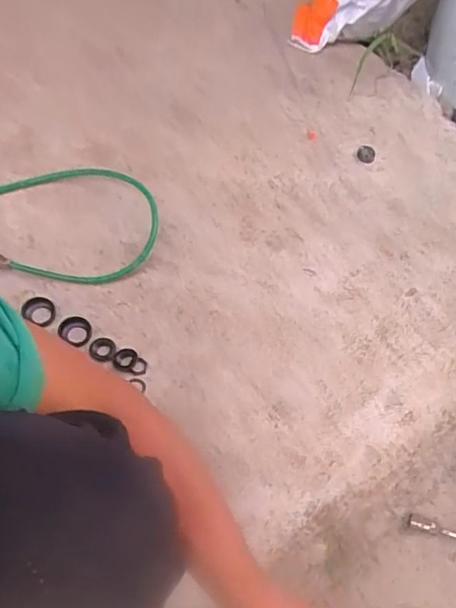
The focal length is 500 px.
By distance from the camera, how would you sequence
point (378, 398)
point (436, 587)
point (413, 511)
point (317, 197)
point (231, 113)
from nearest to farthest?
point (436, 587), point (413, 511), point (378, 398), point (317, 197), point (231, 113)

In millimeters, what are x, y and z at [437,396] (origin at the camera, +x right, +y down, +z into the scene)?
(322, 138, 717)

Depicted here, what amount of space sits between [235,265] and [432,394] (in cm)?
35.9

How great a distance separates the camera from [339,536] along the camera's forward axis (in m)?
0.619

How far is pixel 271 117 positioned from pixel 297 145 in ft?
0.257

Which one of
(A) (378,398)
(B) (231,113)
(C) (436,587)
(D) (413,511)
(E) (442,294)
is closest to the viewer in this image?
(C) (436,587)

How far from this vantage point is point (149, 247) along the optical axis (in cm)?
79.8

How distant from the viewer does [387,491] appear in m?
0.654

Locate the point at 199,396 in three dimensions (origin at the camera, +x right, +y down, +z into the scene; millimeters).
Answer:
(-35, 129, 688)

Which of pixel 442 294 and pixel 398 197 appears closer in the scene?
pixel 442 294

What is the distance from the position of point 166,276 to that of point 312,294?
0.709ft

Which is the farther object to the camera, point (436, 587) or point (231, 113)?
point (231, 113)

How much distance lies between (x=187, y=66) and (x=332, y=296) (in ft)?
2.144

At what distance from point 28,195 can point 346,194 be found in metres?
0.493

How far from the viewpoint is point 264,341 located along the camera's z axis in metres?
0.736

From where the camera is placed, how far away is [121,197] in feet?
2.799

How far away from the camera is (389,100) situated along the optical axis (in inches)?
40.39

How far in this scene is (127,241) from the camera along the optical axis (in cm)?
81.3

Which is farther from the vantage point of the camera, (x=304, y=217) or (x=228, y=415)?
(x=304, y=217)

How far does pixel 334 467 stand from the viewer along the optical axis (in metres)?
0.650

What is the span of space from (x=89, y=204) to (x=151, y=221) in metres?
0.106

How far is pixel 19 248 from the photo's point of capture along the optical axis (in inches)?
32.35

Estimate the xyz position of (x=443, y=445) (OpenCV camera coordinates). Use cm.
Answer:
(32.4, 20.8, 68.9)
